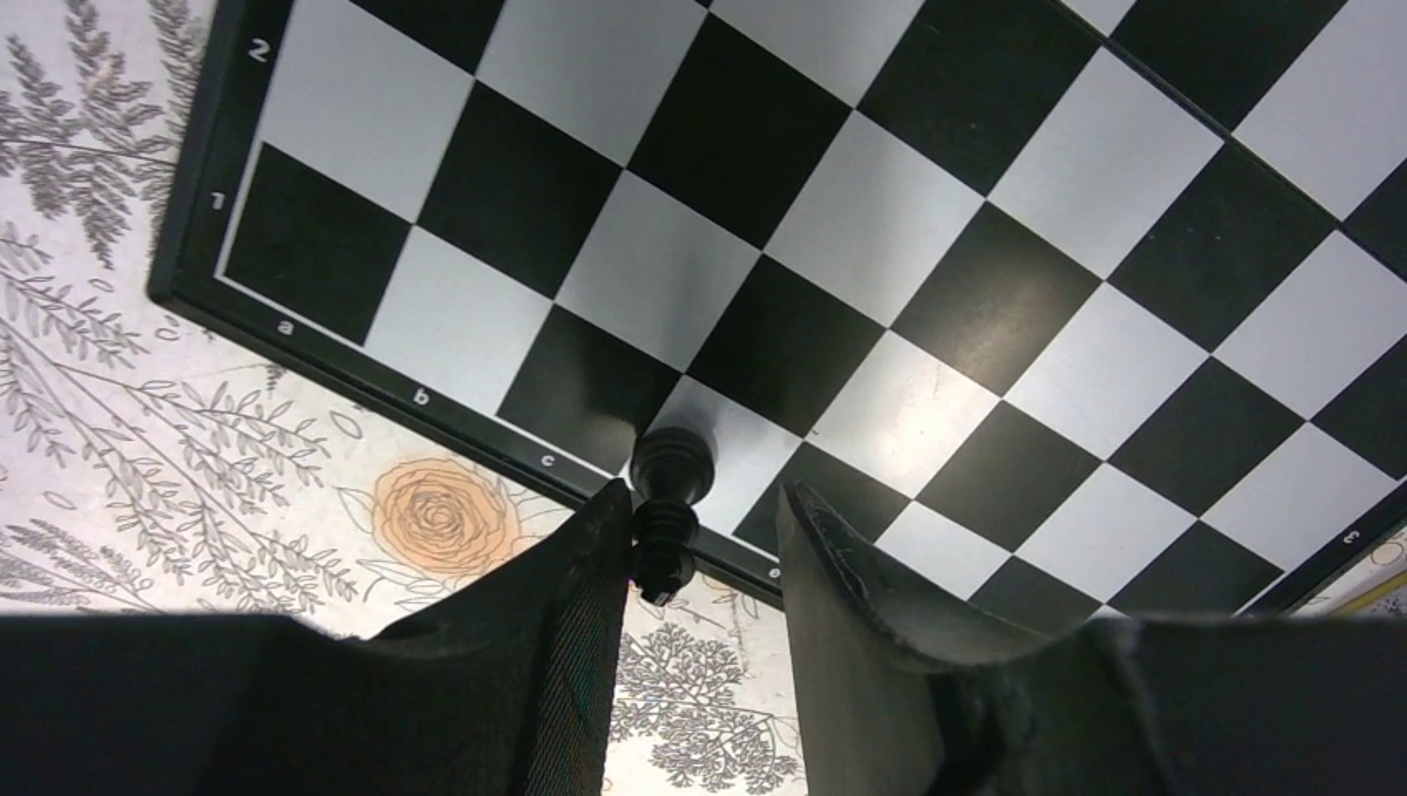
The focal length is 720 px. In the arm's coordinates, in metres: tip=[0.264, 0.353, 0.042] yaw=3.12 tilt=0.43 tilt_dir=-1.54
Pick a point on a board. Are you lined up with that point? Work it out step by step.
Board: at (969, 252)
Going straight down, the gripper lands at: (707, 480)
Offset right in the picture: about 0.053 m
Offset up in the picture: about 0.046 m
Picture right, in the arm's axes = (cos(yaw), sin(yaw)) = (cos(3.12), sin(3.12)) = (-1.000, 0.022)
Picture up, in the arm's axes = (-sin(yaw), cos(yaw)) = (-0.022, -1.000)
Move = offset right * picture right + offset up * picture up = 0.053 * (-1.000, 0.022) + 0.046 * (-0.022, -1.000) = (-0.054, -0.045) m
Target = tip + move = (0.264, 0.353) + (-0.054, -0.045) = (0.210, 0.308) m
Length of the move = sqrt((-0.054)^2 + (-0.045)^2) = 0.070 m
Lined up (within 0.02 m)? 0.070 >= 0.02, so no
